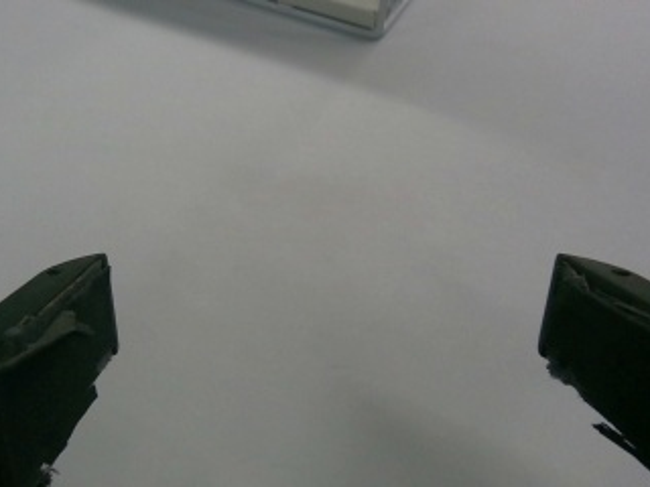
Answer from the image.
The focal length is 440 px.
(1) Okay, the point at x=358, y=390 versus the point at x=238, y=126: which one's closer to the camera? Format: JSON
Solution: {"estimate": "point at x=358, y=390"}
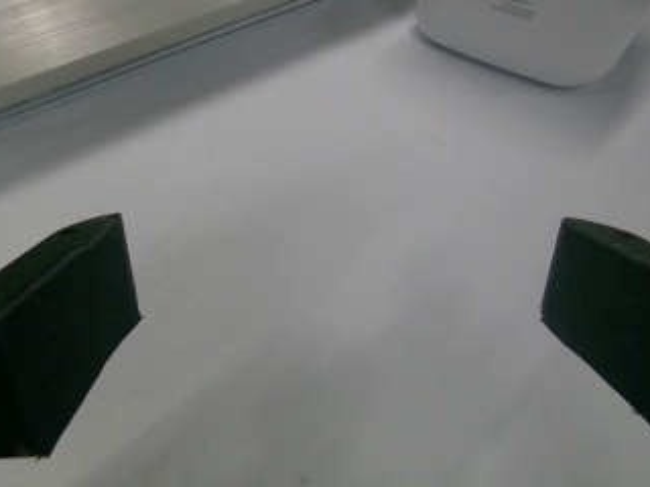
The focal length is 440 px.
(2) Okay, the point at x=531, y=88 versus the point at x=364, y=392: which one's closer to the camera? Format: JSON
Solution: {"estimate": "point at x=364, y=392"}
